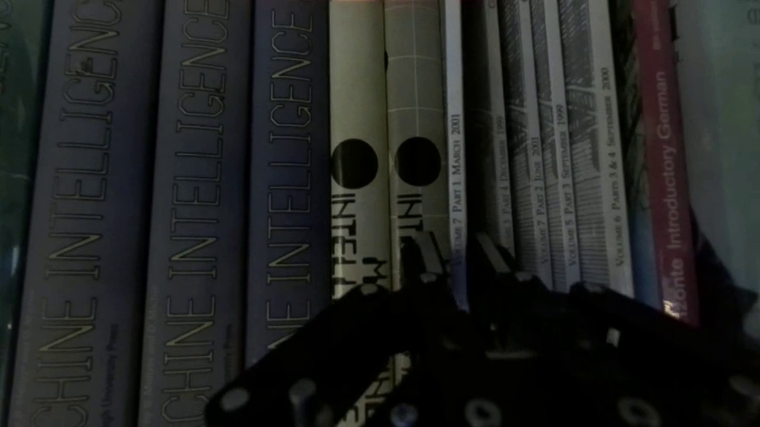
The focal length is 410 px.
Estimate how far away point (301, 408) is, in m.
0.084
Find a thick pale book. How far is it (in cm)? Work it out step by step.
Pixel: (360, 197)
Endpoints: (330, 149), (387, 147)
Size in the image = √((387 − 330)² + (149 − 147)²) = 57 px
Real size ≈ 2.7 cm
Depth = focal length × real size / size in the image = 410 × 2.7 / 57 = 19.4 cm
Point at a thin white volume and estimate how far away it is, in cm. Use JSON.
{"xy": [458, 223], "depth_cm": 15.8}
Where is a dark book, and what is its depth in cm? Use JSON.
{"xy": [78, 351], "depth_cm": 15.9}
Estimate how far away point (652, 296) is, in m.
0.147
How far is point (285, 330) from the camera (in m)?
0.178
